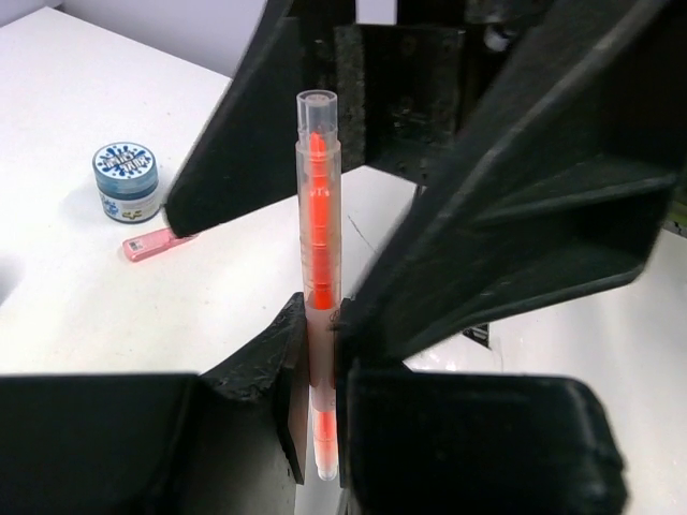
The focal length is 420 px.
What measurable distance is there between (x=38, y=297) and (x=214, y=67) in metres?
0.527

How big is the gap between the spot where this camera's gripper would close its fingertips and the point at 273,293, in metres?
0.350

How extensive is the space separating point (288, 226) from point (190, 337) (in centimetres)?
19.4

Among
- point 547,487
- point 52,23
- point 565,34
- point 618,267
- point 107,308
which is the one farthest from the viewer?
point 52,23

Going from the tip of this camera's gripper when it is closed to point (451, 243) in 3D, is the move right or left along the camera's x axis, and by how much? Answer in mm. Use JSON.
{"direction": "right", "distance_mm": 25}

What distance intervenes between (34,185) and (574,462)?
611 millimetres

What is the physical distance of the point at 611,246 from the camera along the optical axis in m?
0.102

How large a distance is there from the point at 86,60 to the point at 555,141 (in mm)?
786

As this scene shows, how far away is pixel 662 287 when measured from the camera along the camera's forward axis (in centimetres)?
69.0

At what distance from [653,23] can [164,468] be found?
0.359ft

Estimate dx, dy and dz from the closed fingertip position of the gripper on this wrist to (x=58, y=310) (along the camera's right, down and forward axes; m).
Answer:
(-0.277, 0.032, 0.264)

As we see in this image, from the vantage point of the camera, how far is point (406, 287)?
0.241ft

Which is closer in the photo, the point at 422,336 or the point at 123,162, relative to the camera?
the point at 422,336

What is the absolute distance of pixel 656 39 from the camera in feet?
0.271

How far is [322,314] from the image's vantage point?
0.112 meters

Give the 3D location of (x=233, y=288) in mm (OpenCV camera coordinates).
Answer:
(-125, 30, 481)

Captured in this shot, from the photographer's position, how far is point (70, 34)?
684 mm

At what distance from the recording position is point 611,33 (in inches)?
2.57

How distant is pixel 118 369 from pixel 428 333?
39.8 cm

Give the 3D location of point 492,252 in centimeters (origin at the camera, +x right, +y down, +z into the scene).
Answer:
(3.0, -0.2, 8.4)

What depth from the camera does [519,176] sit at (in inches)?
3.09

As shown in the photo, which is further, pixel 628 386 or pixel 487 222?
pixel 628 386

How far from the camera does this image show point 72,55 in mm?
656

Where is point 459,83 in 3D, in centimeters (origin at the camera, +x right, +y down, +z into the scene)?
(3.5, -5.4, 12.6)

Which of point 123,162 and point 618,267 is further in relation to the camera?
point 123,162

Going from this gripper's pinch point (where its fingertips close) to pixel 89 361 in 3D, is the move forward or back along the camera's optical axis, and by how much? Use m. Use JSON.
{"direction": "forward", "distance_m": 0.244}

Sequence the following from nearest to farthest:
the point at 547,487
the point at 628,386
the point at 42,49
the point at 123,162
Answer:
the point at 547,487, the point at 123,162, the point at 628,386, the point at 42,49
